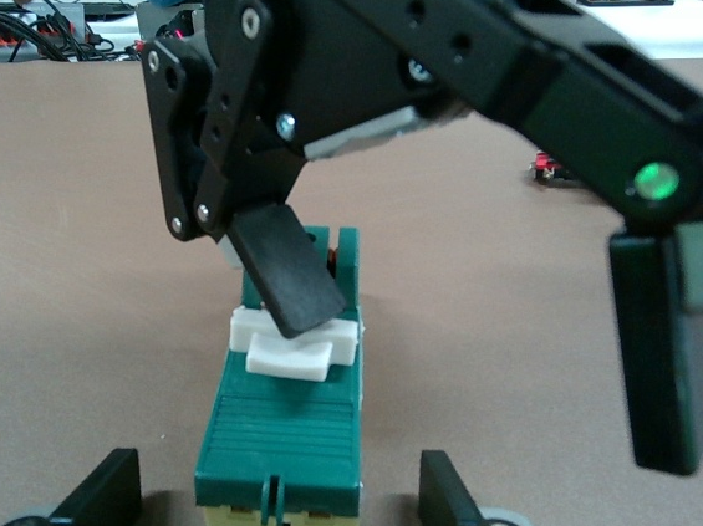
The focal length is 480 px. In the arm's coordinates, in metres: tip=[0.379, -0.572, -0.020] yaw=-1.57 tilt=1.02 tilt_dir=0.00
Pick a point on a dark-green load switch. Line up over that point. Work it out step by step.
Dark-green load switch: at (284, 438)
Where the gripper would land: (278, 479)
Gap right in the picture ≈ 0.004 m
Gap up in the picture ≈ -0.012 m, ignoring height (the point only appears above the landing spot because of the viewpoint)
Picture right, in the arm's axes = (cos(yaw), sin(yaw)) = (cos(-1.57), sin(-1.57)) = (0.001, -1.000)
Picture up, in the arm's axes = (-sin(yaw), cos(yaw)) = (1.000, 0.001)
Move = gap right × picture right + gap up × picture up = 0.004 × (0.001, -1.000) + (-0.012) × (1.000, 0.001) = (-0.012, -0.004) m
New position = tip + move = (0.379, -0.572) + (-0.012, -0.004) = (0.367, -0.576) m
Distance to move = √((-0.012)² + (-0.004)²) = 0.013 m
Lined up already (within 0.02 m)? 0.013 < 0.02, so yes
